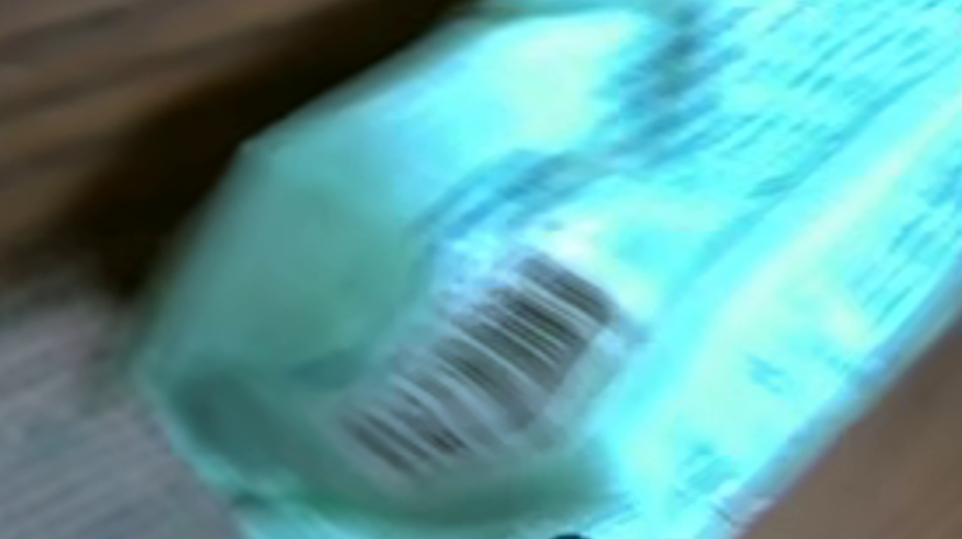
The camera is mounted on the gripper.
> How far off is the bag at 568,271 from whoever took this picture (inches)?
approx. 3.6 in
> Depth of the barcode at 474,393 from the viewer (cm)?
approx. 9.1 cm
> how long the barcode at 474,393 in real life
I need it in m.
approx. 0.022 m
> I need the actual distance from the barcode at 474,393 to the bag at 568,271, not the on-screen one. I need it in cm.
approx. 1.2 cm
